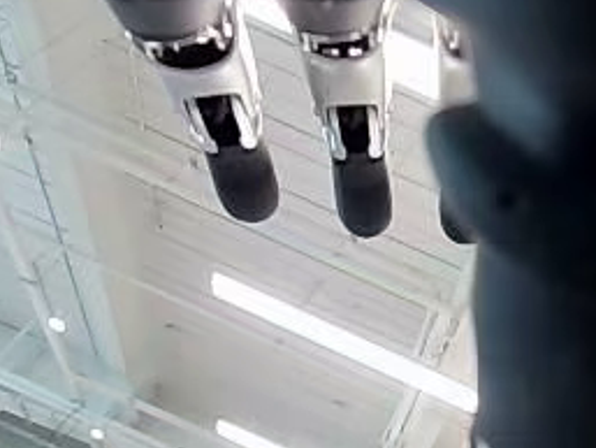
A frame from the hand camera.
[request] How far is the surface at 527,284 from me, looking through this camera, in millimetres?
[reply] approx. 56 mm
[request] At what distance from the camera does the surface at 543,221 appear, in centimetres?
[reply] approx. 5.3 cm
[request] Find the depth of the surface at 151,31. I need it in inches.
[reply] approx. 4.8 in
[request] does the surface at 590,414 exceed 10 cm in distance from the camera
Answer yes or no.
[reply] no
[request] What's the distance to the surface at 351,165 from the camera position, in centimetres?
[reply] approx. 19.7 cm
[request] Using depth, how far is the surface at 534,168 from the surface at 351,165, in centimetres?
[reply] approx. 14.4 cm
